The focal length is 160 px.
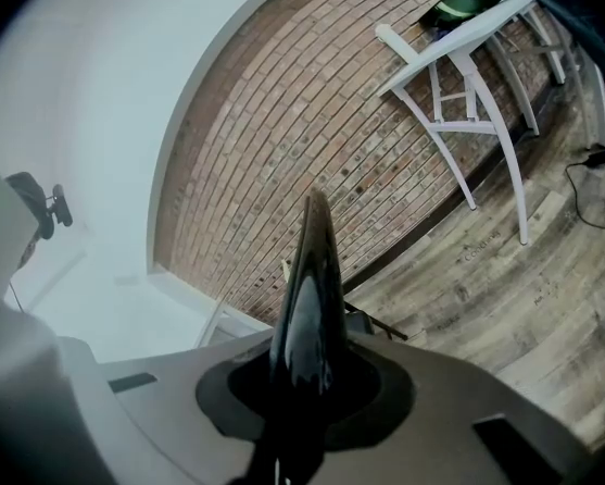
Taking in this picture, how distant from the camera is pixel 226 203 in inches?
34.03

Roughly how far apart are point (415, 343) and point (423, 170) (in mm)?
803

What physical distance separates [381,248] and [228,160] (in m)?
0.971

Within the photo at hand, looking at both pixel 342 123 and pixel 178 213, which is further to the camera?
pixel 178 213

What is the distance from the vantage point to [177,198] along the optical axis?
86.8 cm

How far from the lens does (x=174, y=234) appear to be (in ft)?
3.343

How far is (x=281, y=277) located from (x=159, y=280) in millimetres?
1123

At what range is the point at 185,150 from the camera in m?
0.714

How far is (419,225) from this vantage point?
31.23 inches

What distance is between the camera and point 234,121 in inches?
25.00

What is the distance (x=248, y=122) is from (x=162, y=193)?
720 mm

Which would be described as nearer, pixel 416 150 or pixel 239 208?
pixel 416 150

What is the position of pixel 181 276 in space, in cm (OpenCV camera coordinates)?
(-107.9, 30.0, 126.4)

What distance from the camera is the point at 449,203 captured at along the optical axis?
0.699 m

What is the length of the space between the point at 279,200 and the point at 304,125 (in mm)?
376

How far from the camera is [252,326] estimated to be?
1069 millimetres

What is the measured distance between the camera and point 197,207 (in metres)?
0.889

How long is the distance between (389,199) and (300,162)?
0.478 m

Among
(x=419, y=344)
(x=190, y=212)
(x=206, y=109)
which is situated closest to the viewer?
(x=419, y=344)

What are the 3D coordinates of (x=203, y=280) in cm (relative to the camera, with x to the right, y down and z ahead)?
(-82.8, 31.0, 123.8)

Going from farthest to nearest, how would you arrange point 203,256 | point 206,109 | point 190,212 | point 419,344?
1. point 203,256
2. point 190,212
3. point 206,109
4. point 419,344

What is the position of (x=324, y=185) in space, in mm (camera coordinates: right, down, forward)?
(104, -276, 762)
